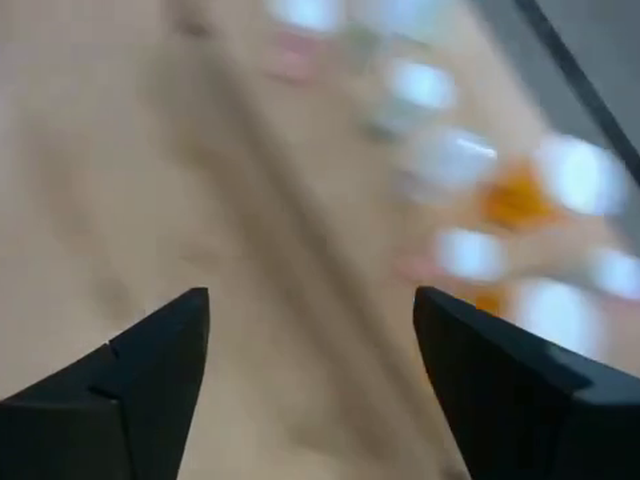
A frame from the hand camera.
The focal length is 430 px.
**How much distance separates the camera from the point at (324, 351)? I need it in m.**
approx. 0.317 m

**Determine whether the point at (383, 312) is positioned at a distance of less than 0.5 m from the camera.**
yes

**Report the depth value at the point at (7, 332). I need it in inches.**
approx. 10.4 in

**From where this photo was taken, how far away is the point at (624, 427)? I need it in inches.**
approx. 2.1 in

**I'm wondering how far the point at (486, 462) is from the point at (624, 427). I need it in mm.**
approx. 33 mm

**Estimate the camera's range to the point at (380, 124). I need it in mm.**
approx. 308 mm

